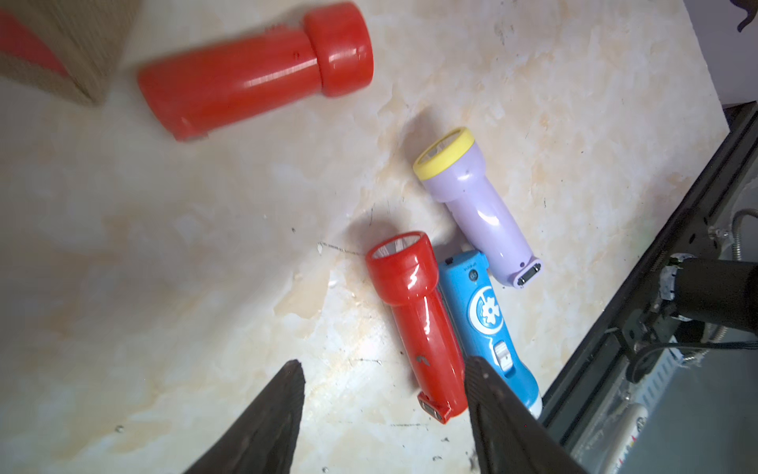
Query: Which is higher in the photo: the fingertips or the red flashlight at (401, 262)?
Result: the red flashlight at (401, 262)
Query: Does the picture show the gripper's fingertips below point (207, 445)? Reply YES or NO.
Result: NO
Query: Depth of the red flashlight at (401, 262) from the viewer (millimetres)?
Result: 161 millimeters
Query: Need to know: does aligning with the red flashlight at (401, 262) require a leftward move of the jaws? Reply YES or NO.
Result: NO
